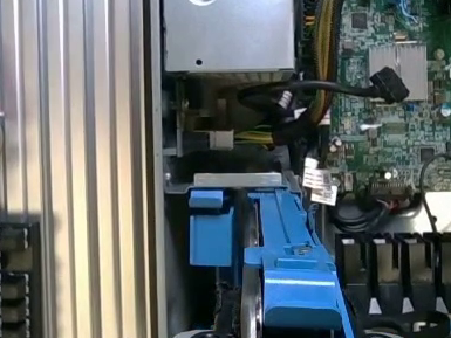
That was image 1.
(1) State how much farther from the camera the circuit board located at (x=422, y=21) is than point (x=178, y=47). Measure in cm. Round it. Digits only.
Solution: 13
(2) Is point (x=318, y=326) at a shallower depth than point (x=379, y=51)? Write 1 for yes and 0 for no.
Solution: 1
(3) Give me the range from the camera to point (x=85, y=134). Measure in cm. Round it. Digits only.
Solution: 41
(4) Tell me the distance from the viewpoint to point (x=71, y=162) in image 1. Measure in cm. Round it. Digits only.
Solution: 41
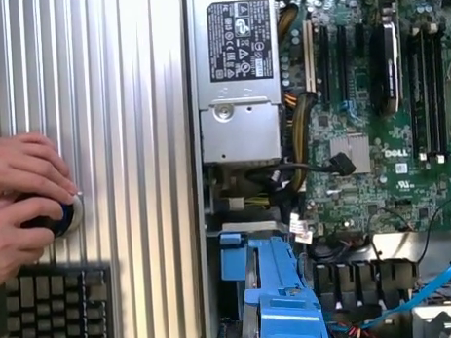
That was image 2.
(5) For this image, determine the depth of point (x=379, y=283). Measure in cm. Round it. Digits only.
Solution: 36
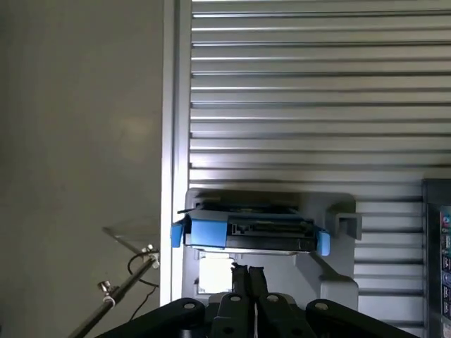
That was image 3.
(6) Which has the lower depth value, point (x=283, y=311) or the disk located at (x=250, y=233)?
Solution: point (x=283, y=311)
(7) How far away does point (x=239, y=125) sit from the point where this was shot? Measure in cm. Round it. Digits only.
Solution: 36
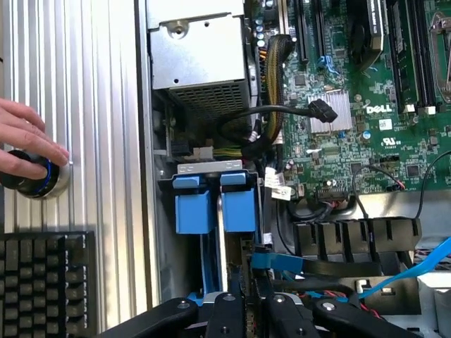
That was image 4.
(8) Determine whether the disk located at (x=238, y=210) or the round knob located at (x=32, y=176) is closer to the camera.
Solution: disk
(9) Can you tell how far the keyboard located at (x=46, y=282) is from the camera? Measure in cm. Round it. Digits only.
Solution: 33
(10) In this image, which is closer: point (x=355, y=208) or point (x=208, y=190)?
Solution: point (x=208, y=190)
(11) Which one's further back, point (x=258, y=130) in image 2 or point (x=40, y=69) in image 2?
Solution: point (x=40, y=69) in image 2
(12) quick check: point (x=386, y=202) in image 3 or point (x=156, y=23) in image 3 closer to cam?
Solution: point (x=386, y=202) in image 3
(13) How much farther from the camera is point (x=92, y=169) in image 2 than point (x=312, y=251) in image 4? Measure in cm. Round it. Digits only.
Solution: 27
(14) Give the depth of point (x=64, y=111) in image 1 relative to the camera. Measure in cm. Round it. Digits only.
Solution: 41
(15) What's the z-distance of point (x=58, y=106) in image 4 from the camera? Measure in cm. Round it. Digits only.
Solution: 39
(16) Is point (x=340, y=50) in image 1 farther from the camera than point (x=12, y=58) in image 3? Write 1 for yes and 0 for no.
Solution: 0
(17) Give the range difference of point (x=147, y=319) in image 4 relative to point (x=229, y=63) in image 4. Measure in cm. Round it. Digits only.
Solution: -8
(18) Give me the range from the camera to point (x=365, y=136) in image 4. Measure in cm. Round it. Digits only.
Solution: 30
